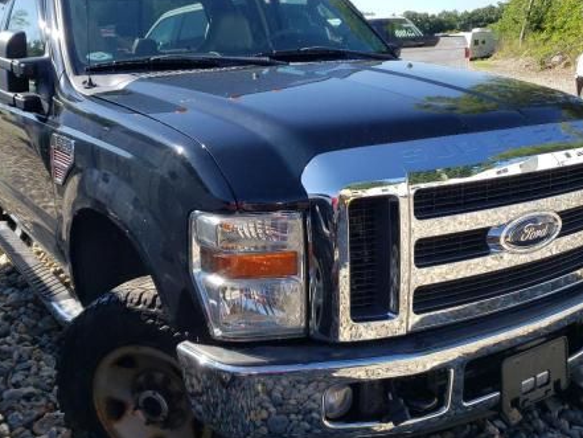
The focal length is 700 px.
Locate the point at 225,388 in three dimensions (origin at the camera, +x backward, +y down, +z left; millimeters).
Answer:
(-2063, 500, 196)

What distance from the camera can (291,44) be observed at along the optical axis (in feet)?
11.6

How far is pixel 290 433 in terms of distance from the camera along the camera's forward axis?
2.13m

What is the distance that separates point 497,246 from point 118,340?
4.41 feet

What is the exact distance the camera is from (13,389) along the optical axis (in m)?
3.45

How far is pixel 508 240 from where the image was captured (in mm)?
2334

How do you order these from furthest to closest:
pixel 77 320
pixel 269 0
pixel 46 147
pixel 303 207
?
1. pixel 269 0
2. pixel 46 147
3. pixel 77 320
4. pixel 303 207

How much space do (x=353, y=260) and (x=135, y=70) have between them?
1.52 metres

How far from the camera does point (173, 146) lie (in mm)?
2199

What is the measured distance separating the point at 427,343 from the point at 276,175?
0.71 metres

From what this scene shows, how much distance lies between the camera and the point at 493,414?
244 centimetres

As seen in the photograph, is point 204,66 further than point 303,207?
Yes

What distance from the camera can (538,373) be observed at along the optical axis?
2.48m

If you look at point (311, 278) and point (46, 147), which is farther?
point (46, 147)

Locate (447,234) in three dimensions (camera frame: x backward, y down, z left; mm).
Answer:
(-2195, 49, -478)

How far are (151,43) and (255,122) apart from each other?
1.20m

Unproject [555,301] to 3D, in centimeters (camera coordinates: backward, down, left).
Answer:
(-260, 30, -95)

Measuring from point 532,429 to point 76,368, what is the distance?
1.98 metres

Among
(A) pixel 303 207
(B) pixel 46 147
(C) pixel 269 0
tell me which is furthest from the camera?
(C) pixel 269 0

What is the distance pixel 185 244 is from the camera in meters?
2.12

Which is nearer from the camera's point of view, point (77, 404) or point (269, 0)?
point (77, 404)

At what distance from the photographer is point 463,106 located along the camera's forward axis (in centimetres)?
244

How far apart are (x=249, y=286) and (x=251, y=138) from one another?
1.52 ft
